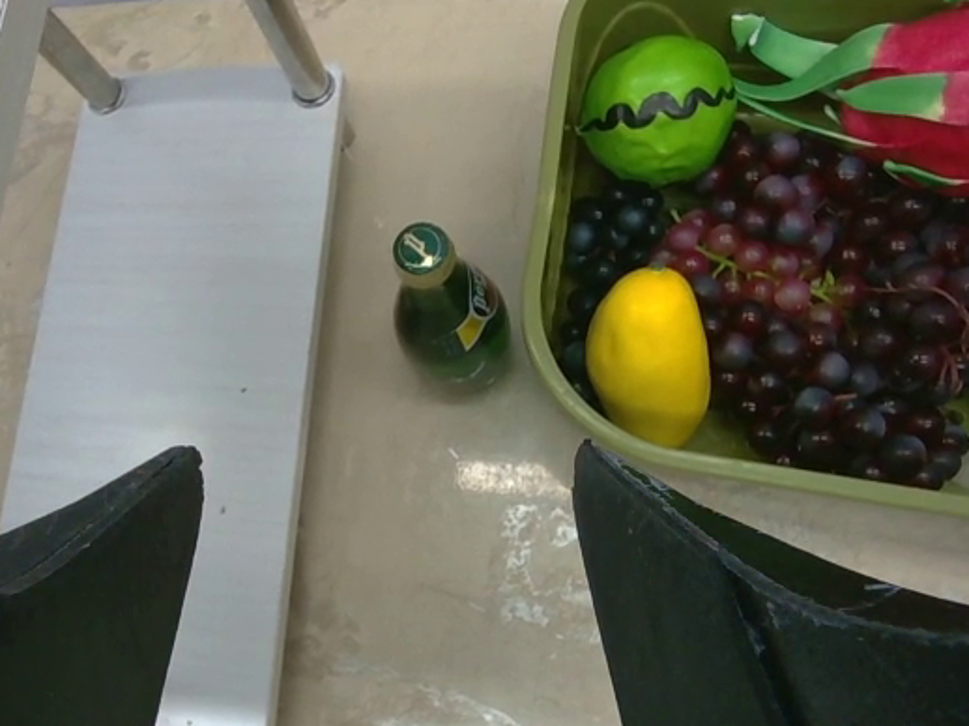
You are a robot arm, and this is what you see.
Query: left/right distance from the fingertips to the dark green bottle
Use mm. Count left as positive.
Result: -29
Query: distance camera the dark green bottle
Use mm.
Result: 366
